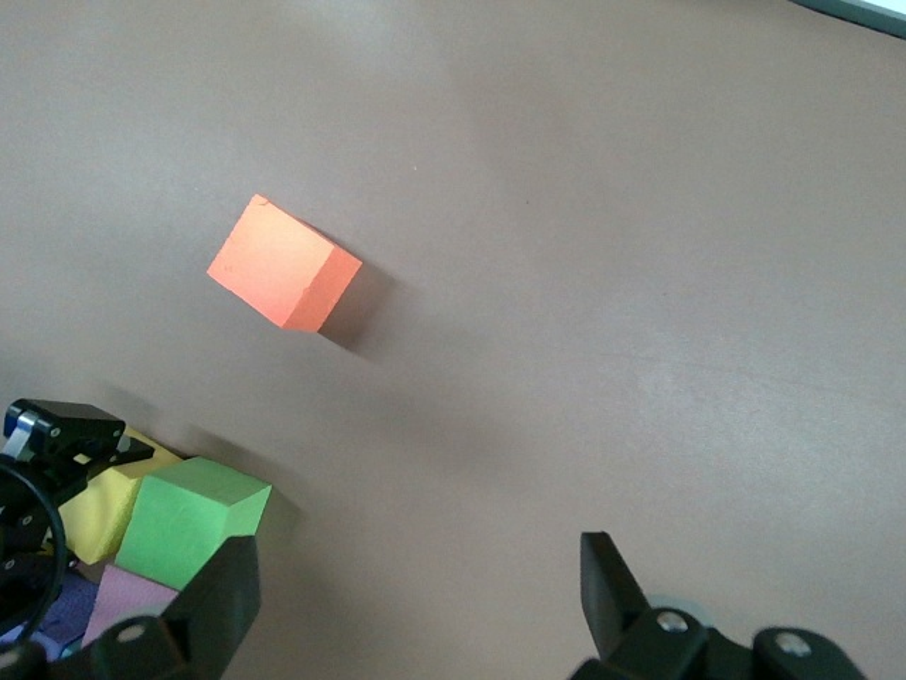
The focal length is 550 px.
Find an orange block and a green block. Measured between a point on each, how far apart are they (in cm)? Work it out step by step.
Orange block: pixel (290, 272), depth ≈ 32.6 cm
Green block: pixel (193, 503), depth ≈ 33.0 cm
Difference across the image ≈ 15.2 cm
Depth difference = 33.0 − 32.6 = 0.4 cm
Straight-line distance = √(difference across the image² + depth difference²) = √(15.2² + 0.4²) = 15.2 cm
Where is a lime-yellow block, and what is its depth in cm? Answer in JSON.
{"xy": [99, 513], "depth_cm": 34.2}
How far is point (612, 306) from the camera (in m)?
0.359
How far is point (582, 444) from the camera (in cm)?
35.9
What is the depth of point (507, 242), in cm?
37.0
